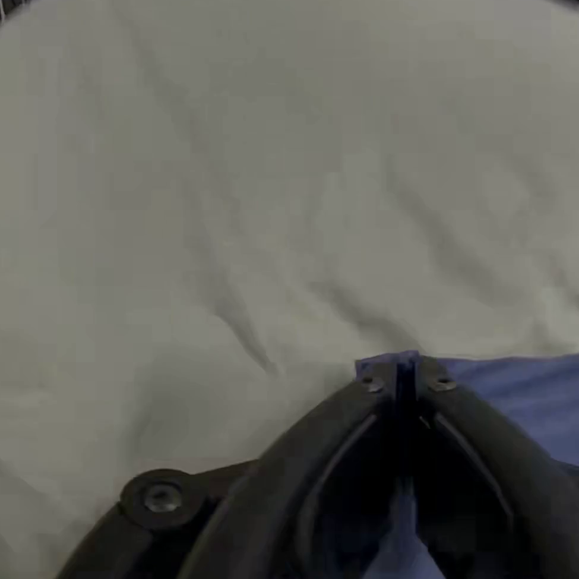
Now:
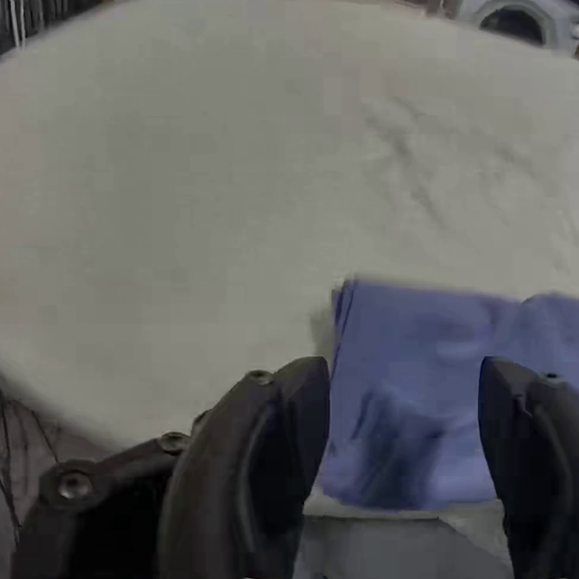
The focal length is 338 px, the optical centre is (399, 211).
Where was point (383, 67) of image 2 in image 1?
[372, 79]
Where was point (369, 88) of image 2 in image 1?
[338, 150]
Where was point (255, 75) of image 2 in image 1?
[135, 139]
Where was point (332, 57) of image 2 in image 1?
[281, 68]
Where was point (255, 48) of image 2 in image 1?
[159, 64]
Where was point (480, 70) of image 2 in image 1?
[526, 65]
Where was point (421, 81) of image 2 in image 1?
[438, 110]
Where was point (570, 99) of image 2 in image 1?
out of view
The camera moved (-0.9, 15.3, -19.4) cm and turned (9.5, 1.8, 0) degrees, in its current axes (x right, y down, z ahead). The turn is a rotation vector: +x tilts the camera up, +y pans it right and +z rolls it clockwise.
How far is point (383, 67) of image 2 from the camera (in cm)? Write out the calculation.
In image 1: (372, 79)
Lens distortion: too large to triangulate
Depth by eye ≈ 48.5 cm
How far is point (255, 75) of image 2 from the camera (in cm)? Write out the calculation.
In image 1: (135, 139)
Lens distortion: too large to triangulate
Depth by eye ≈ 38.1 cm
